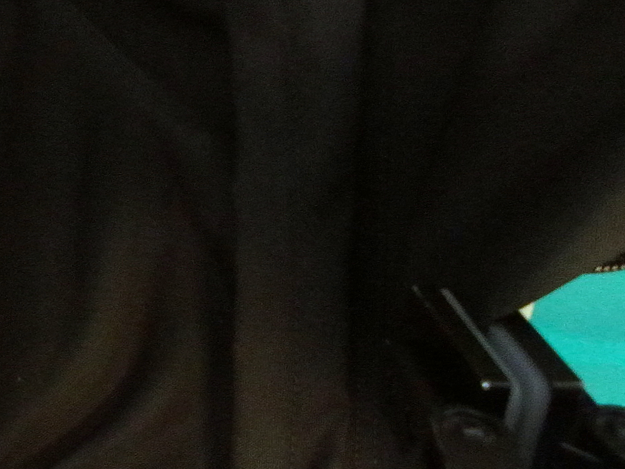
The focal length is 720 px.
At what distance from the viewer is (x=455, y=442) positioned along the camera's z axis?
0.113 meters

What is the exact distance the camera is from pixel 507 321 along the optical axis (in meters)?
0.155

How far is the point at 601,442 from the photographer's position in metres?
0.133

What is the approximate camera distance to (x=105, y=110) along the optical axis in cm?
26.9

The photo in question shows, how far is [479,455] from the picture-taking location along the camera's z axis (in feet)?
0.360

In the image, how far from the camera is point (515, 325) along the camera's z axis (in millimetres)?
155

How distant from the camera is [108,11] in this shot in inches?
10.98

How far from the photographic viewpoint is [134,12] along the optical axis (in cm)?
27.8
